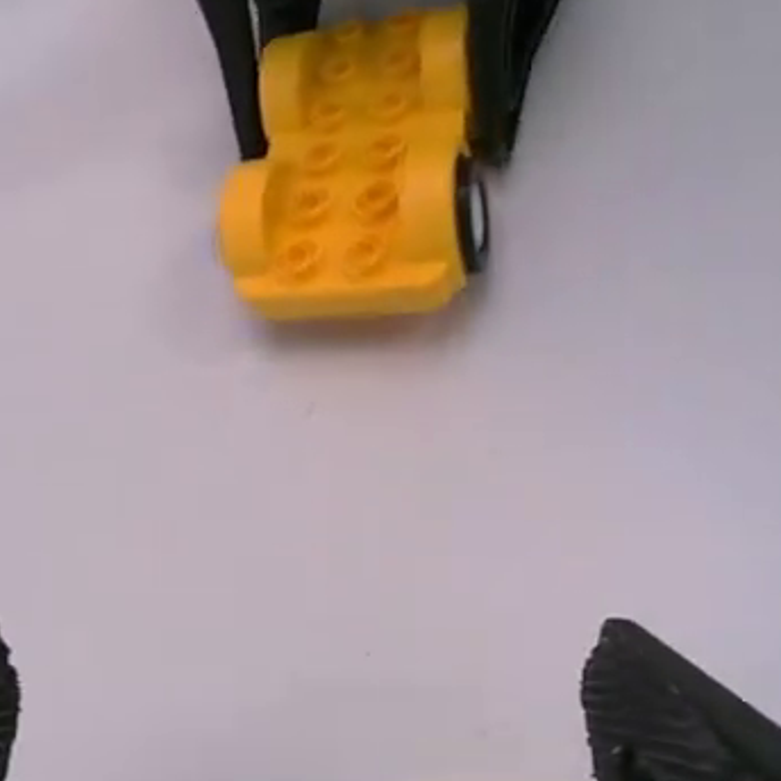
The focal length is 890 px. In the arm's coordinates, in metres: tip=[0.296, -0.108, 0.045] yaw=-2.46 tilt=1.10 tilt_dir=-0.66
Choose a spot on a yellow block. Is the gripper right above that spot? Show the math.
Yellow block: pixel (339, 225)
Spot straight below the gripper: (483, 779)
Offset right in the picture ≈ -0.012 m
Offset up in the picture ≈ 0.113 m
Picture right, in the arm's axes = (cos(yaw), sin(yaw)) = (cos(-2.46), sin(-2.46)) = (-0.777, -0.630)
Picture up, in the arm's axes = (-sin(yaw), cos(yaw)) = (0.630, -0.777)
Move = offset right · picture right + offset up · picture up = -0.012 · (-0.777, -0.630) + 0.113 · (0.630, -0.777) = (0.081, -0.080) m
New position = tip + move = (0.296, -0.108) + (0.081, -0.080) = (0.377, -0.188) m
Length of the move = √(0.081² + (-0.080)²) = 0.114 m
Lined up (within 0.02 m)? 0.114 ≥ 0.02, so no
